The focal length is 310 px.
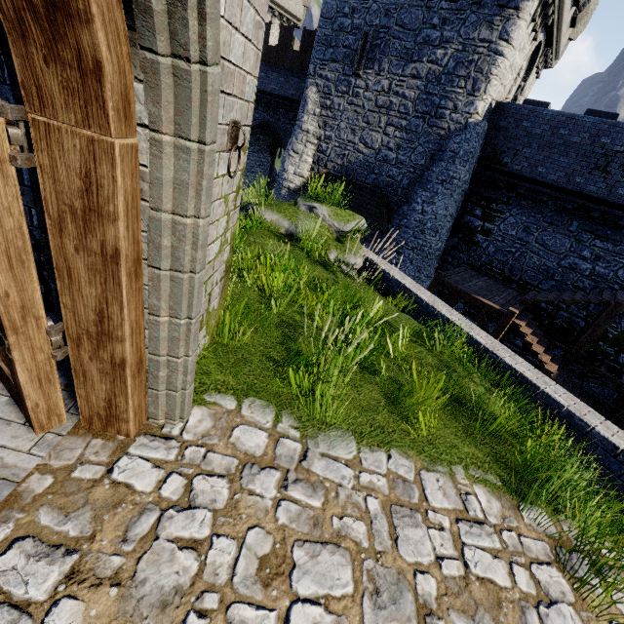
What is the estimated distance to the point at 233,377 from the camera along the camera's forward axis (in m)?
3.31

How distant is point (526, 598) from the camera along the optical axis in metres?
2.31

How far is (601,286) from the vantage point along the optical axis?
13.5 m

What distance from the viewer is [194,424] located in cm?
276

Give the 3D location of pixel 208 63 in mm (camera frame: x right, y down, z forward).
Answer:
(-468, -1119, 1407)

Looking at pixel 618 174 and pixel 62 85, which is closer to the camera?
pixel 62 85

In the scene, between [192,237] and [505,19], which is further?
[505,19]

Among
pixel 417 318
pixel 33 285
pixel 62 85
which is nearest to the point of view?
pixel 62 85

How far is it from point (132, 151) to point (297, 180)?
19.2 m

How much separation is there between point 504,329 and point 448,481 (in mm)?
10361

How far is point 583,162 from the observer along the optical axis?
502 inches

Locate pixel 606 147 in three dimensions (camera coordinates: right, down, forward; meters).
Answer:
(11.54, -6.43, 12.21)

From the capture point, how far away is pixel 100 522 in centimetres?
202

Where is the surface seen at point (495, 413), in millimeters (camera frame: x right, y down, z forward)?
(2287, 1268, 3883)

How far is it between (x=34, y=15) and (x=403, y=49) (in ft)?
59.6

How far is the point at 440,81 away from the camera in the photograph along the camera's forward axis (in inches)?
554

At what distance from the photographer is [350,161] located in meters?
17.5

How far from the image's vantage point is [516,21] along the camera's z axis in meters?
12.2

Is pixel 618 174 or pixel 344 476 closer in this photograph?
pixel 344 476

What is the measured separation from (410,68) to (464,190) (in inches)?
243

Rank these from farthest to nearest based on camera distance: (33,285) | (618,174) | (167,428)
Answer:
(618,174), (167,428), (33,285)

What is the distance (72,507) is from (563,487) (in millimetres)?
4291

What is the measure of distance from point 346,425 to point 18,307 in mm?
2781
